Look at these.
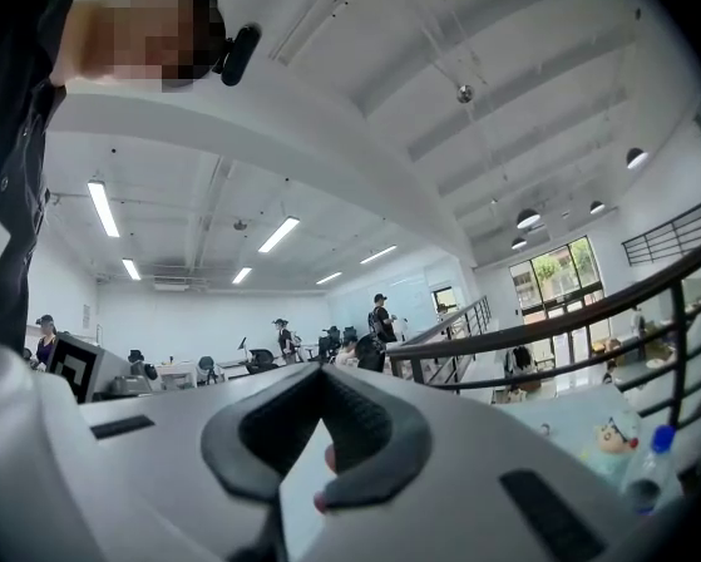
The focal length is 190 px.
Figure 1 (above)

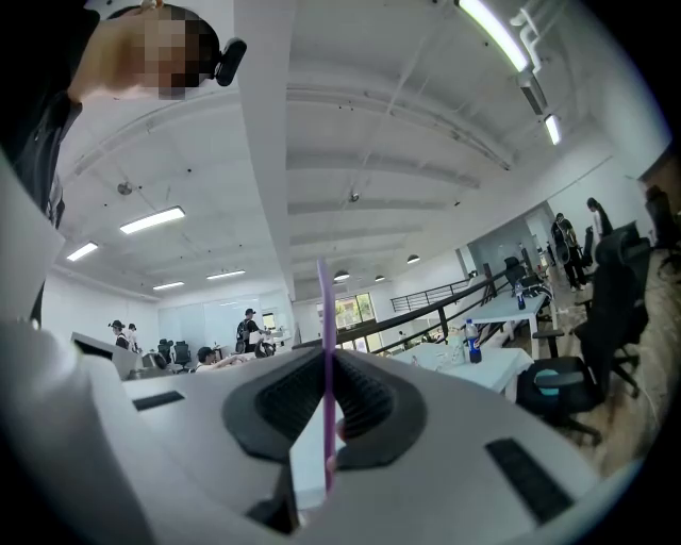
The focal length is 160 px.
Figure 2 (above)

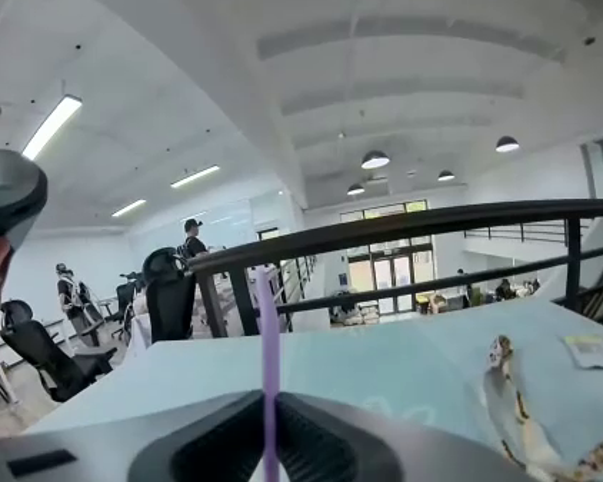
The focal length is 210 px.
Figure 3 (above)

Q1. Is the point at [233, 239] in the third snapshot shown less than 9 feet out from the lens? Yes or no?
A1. no

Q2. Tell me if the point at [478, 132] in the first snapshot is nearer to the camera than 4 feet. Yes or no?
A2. no

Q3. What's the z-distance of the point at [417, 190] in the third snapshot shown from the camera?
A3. Around 21.0 feet.

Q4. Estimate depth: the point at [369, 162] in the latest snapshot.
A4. Looks like 12.0 feet.

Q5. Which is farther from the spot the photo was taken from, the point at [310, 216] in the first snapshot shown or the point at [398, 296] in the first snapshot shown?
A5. I'd go with the point at [398, 296] in the first snapshot shown.

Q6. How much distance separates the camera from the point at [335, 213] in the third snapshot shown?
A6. That's 22.5 feet.

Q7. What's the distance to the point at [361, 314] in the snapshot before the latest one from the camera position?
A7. Depth: 25.1 feet.

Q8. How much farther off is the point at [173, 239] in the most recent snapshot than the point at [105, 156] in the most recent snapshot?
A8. That's about 6.3 feet.

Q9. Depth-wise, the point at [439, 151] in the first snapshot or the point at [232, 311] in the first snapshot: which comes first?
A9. The point at [439, 151] in the first snapshot, I think.

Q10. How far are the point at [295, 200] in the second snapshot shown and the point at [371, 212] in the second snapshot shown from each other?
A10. Approximately 7.0 feet.

